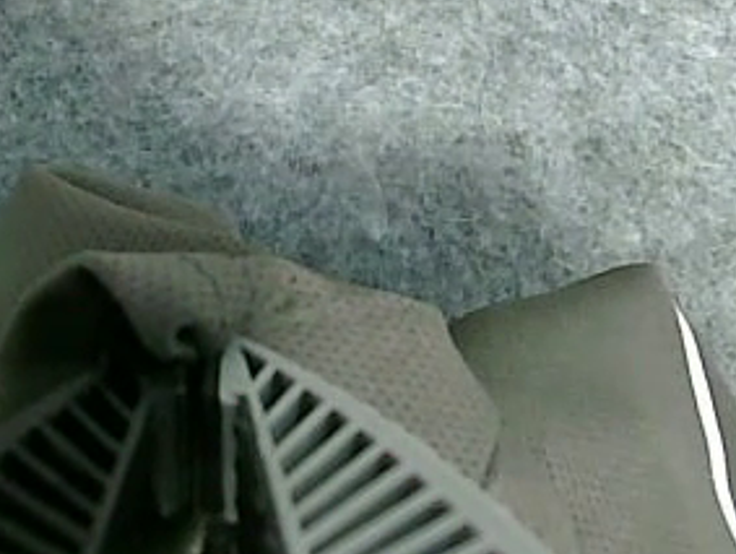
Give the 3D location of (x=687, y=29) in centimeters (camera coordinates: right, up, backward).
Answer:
(6.4, 5.0, -24.3)

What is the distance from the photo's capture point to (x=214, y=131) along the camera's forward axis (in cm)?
20.6

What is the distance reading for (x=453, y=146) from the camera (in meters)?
0.223

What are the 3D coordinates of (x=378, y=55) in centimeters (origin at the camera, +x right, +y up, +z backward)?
(0.2, 4.1, -21.9)

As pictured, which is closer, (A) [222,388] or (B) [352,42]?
(A) [222,388]

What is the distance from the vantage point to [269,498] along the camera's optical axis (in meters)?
0.107

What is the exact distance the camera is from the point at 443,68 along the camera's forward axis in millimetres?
224

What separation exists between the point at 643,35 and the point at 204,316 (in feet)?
0.453

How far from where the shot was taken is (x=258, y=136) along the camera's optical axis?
0.686 ft

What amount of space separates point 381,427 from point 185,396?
2.5 centimetres

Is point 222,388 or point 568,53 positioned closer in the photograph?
point 222,388

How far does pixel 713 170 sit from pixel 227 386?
0.145 m

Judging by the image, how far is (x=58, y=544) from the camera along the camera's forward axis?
0.100 m

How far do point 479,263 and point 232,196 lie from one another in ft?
0.159

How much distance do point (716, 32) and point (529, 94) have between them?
0.146ft

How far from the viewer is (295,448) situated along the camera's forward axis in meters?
0.112

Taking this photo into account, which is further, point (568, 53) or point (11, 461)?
point (568, 53)

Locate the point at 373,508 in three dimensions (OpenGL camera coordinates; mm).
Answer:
(0, -20, -104)

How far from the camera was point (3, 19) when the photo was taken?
0.628ft

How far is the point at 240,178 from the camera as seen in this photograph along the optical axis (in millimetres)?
207

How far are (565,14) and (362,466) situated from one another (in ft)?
0.486
